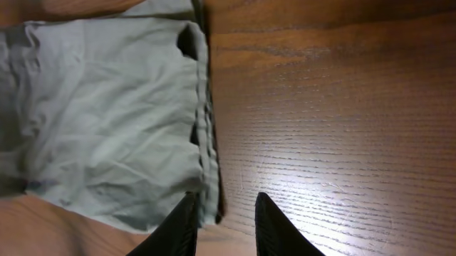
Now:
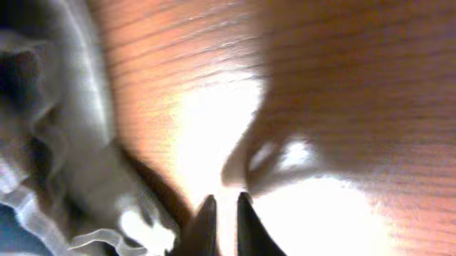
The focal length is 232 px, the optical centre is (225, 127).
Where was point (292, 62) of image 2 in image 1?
[423, 91]
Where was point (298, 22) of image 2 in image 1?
[429, 75]
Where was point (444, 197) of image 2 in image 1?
out of view
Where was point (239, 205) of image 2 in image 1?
on the gripper
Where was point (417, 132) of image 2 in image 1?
out of view
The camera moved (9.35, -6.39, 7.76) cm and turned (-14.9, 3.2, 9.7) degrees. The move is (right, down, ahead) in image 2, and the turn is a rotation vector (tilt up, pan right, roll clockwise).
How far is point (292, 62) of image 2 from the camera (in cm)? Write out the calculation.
Match in image 1: (423, 91)
Lens distortion: small
Without the rotation = (423, 91) rotated by (14.9, -3.2, -9.7) degrees = (405, -6)
Shift in x = 405 - 292 = 113 px
Pixels from centre = 405 - 225 = 180 px
Depth = (focal length · move right - pixels from centre · move ahead) / shift = (232 · 9.35 - 180 · 7.76) / 113 = (2169.2 - 1396.8) / 113 = 772.4 / 113 = 6.8 cm
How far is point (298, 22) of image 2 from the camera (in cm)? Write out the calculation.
Match in image 1: (429, 75)
Lens distortion: small
Without the rotation = (429, 75) rotated by (14.9, -3.2, -9.7) degrees = (412, -26)
Shift in x = 412 - 298 = 114 px
Pixels from centre = 412 - 225 = 187 px
Depth = (focal length · move right - pixels from centre · move ahead) / shift = (232 · 9.35 - 187 · 7.76) / 114 = (2169.2 - 1451.12) / 114 = 718.08 / 114 = 6.3 cm
